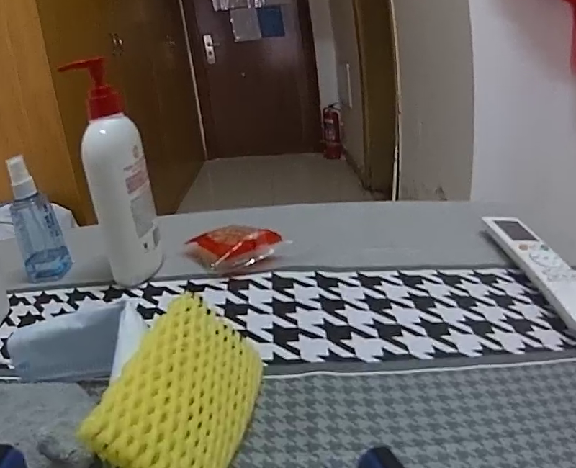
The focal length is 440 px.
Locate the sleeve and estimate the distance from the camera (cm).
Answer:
[176, 407], 17.9 cm

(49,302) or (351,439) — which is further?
(49,302)

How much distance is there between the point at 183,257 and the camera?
411 millimetres

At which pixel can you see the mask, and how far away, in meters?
[68,349], 0.232 meters

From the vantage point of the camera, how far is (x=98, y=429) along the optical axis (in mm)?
149

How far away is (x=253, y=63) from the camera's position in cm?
360.4

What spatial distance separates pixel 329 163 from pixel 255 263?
10.666ft

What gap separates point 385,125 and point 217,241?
252.8cm

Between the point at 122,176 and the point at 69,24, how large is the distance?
140.5 centimetres

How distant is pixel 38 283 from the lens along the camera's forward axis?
38.5 centimetres

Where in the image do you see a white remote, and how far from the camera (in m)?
(543, 270), 0.330 m

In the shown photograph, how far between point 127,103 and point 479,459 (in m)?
2.075

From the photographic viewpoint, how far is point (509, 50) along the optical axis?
1117 millimetres

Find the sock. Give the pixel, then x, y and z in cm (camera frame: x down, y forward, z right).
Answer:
(25, 421), at (9.9, 19.3, -14.2)

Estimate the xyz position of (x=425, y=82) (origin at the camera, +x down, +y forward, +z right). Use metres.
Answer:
(-0.598, 1.591, 0.550)

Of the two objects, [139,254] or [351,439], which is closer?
[351,439]

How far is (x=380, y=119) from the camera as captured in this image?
270.8 centimetres

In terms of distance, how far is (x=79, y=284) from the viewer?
0.376 metres

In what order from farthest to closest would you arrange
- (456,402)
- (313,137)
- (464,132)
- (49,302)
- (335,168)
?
(313,137) > (335,168) > (464,132) > (49,302) > (456,402)

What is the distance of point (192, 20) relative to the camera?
3.429m

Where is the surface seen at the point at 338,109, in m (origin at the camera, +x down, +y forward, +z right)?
(-1.067, 3.657, 0.460)
